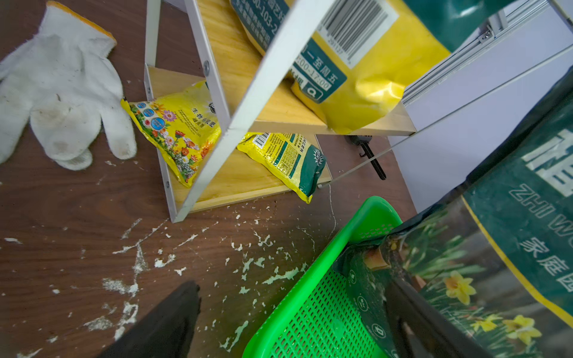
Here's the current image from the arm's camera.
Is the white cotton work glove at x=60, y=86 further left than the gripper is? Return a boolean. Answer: true
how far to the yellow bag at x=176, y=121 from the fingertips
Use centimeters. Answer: around 22.5 centimeters
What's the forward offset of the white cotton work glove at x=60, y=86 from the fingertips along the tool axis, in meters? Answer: around 0.175 meters
